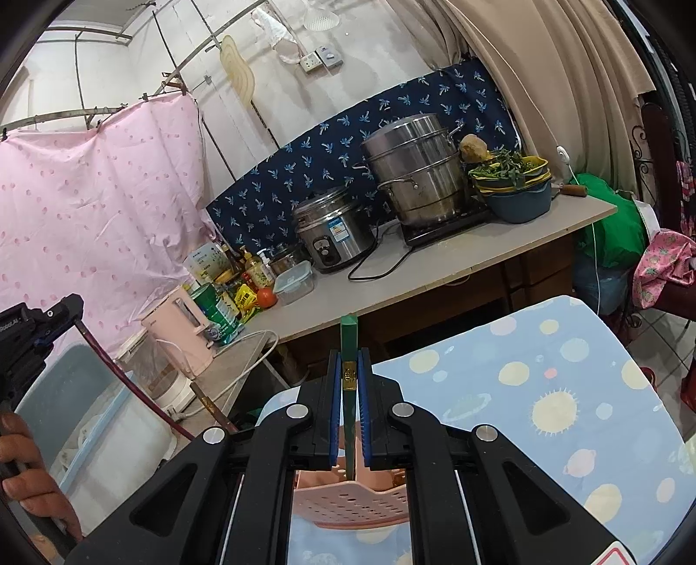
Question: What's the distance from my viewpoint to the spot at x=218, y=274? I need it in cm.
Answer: It's about 114.9 cm away.

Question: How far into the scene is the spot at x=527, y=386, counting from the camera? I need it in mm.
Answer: Somewhere near 292 mm.

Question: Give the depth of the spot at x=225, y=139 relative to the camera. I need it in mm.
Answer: Somewhere near 1103 mm.

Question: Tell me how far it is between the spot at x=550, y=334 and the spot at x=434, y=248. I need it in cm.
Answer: It's about 45.7 cm.

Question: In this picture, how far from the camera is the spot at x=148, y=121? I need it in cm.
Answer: The spot at x=148, y=121 sits about 77.1 cm away.

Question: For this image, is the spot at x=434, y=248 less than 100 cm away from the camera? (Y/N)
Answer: Y

